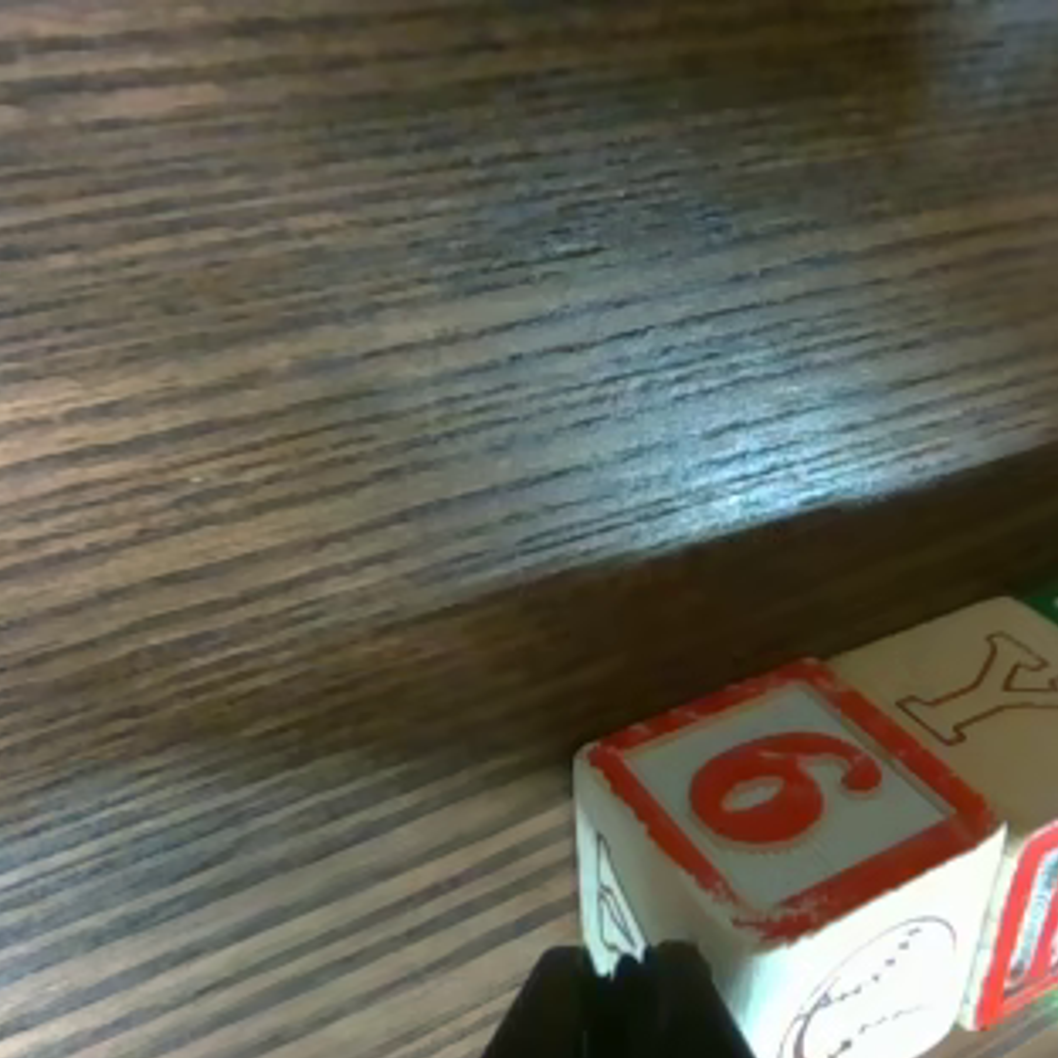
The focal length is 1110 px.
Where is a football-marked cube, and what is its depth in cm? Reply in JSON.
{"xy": [785, 835], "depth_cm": 9.6}
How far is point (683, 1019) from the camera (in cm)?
7.7
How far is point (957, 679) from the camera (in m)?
0.116
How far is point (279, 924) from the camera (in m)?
0.099
